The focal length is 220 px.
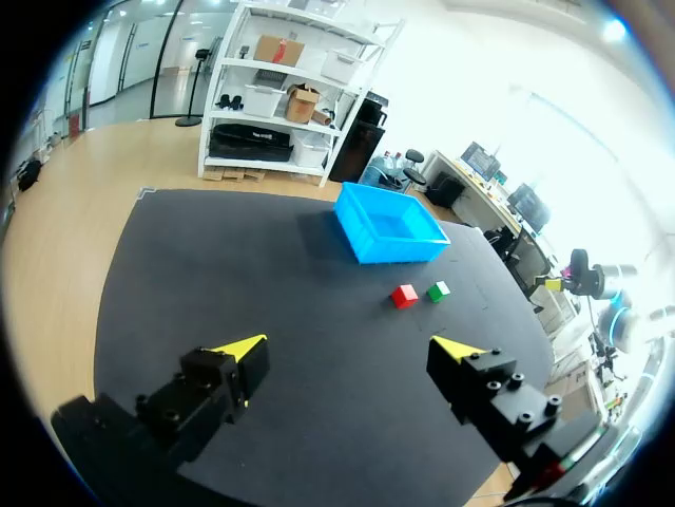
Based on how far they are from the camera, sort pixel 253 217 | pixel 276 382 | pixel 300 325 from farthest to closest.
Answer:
pixel 253 217, pixel 300 325, pixel 276 382

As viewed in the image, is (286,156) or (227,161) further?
(286,156)

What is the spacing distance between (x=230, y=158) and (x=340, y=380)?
1.81 meters

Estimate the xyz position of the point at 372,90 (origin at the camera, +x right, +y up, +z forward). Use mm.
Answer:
(250, 1655, 1722)

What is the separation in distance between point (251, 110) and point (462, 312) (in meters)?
1.66

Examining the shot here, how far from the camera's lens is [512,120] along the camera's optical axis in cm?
223.2

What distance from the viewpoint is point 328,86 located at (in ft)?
5.27

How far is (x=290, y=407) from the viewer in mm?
203

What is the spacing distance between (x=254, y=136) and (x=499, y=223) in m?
2.96

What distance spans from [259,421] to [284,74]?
6.245ft

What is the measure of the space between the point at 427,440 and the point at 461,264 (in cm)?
48.5

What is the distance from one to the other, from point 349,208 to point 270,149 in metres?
1.55

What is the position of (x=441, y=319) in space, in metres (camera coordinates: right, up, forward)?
(0.183, -0.119, 0.395)

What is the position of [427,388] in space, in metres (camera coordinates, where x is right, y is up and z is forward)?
(0.122, -0.198, 0.281)

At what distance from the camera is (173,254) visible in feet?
0.83

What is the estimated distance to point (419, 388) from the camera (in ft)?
0.91

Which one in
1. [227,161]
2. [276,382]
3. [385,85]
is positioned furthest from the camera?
[385,85]

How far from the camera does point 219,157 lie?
142.9cm

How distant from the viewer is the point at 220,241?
30.5cm

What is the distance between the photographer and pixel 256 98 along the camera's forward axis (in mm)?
1128

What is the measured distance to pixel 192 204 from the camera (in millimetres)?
328

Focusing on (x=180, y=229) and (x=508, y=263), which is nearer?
(x=180, y=229)
